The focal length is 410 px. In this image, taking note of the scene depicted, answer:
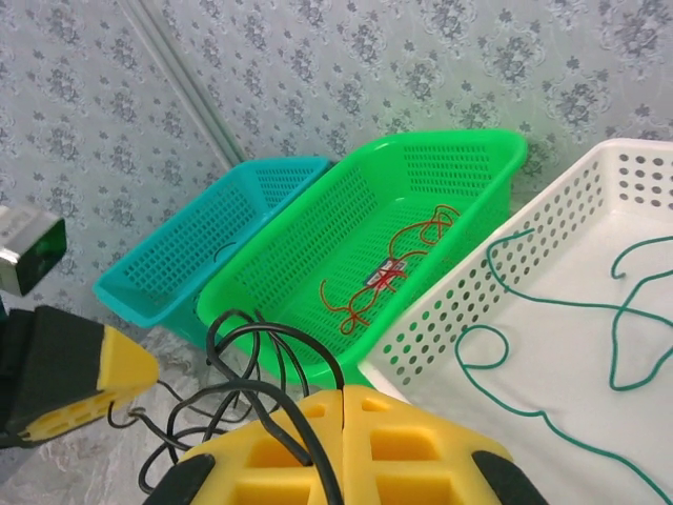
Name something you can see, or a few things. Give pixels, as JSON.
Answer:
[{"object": "red cable", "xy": [387, 276]}]

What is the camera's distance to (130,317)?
502mm

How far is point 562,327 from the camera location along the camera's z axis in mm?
360

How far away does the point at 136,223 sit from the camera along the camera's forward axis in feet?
2.29

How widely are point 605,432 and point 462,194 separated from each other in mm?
334

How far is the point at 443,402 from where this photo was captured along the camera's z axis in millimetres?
354

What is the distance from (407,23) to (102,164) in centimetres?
50.7

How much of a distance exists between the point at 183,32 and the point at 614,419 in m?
0.77

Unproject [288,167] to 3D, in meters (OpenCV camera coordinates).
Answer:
(-0.083, -0.143, 0.692)

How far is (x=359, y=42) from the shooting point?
53.2 cm

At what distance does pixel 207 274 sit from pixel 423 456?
45.9 centimetres

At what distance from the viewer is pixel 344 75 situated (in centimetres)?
57.7

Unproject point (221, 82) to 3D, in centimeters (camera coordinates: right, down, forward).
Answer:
(-20.5, -29.9, 71.7)

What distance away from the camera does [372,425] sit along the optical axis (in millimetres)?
72

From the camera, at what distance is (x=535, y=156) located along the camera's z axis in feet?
1.69

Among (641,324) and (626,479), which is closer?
(626,479)

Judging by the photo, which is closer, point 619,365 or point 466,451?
point 466,451

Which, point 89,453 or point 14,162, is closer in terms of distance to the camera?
point 89,453
